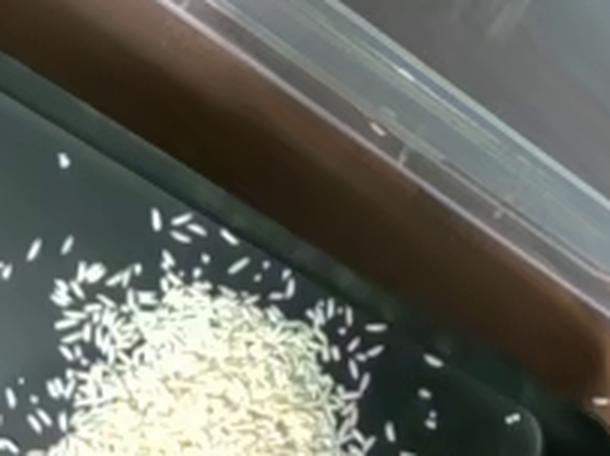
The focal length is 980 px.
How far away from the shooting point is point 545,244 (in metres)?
0.328

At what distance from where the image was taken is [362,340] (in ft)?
1.046

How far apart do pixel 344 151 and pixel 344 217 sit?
0.070ft

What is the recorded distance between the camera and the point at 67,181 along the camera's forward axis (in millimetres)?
297

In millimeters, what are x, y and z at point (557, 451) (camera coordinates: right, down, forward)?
(86, 76, 329)

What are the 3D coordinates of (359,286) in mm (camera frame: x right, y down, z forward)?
(18, 19, 317)

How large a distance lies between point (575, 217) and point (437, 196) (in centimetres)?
9.3

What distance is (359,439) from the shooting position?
1.052 feet

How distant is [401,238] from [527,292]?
49 mm

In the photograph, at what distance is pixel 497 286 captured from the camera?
1.078 feet

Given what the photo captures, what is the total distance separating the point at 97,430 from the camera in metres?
0.303

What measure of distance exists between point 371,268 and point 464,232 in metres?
0.034

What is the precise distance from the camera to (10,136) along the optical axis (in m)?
0.293

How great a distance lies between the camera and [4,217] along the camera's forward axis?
29.5 cm

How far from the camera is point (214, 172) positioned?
30.8 cm

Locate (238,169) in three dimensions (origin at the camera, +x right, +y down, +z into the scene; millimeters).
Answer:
(-20, -19, 310)

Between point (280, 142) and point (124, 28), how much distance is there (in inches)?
2.33
